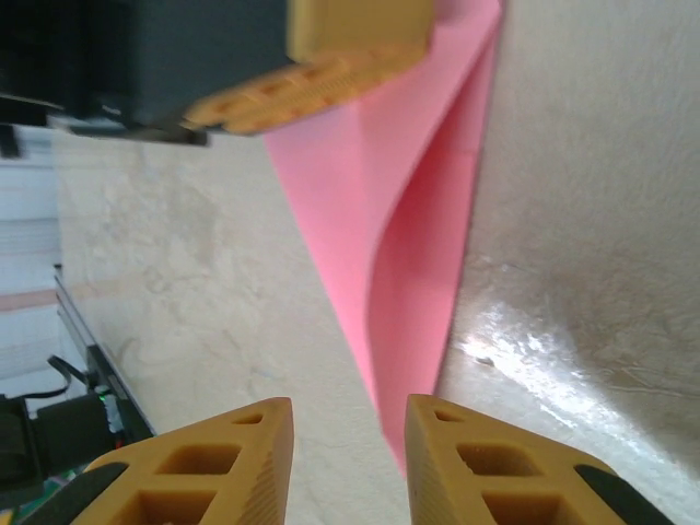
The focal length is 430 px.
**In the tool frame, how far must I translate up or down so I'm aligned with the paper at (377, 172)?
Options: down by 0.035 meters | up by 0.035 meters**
up by 0.035 meters

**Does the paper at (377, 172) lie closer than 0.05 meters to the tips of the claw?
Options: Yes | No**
No

